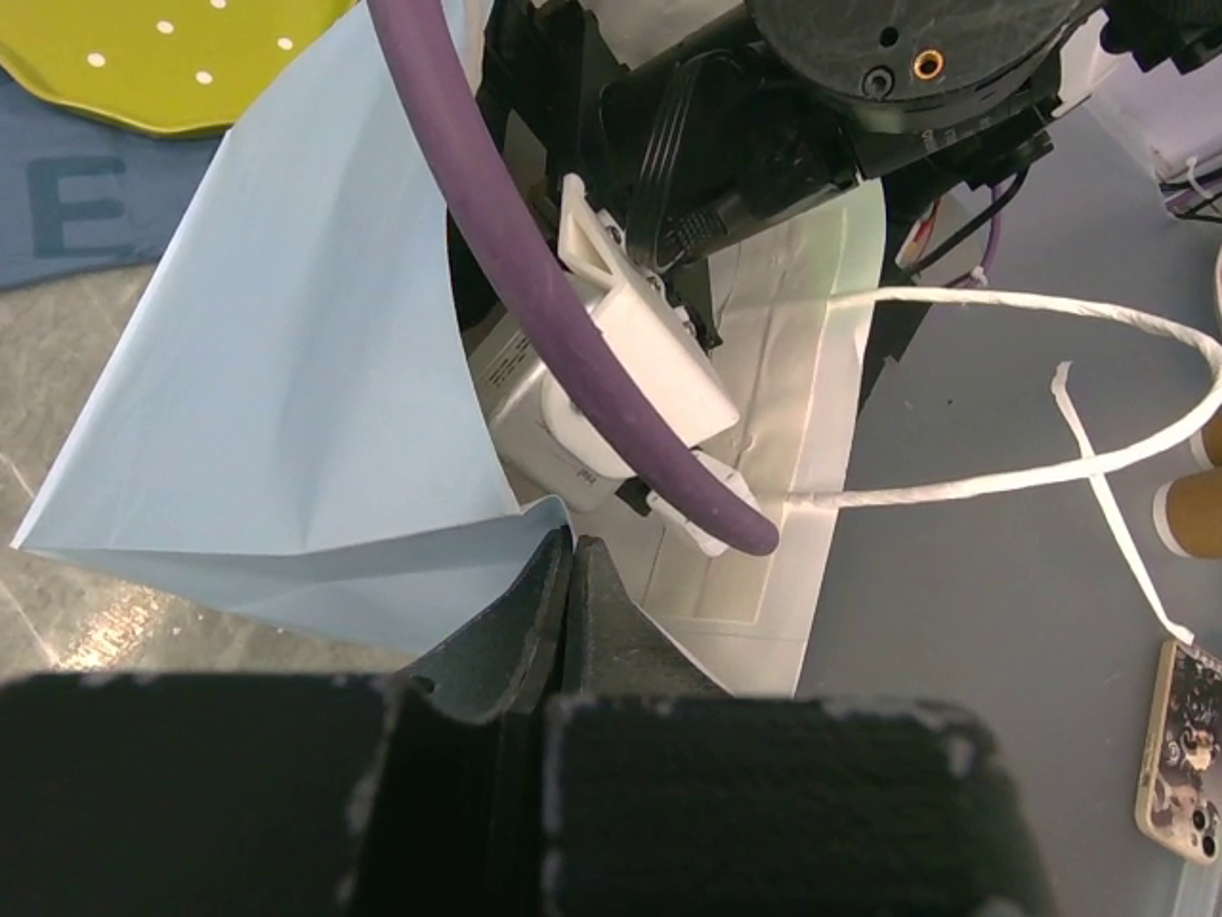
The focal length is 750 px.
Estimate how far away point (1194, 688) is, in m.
0.556
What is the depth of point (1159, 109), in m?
0.674
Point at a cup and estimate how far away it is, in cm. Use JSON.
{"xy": [1190, 501], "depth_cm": 57.7}
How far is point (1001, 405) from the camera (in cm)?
55.4
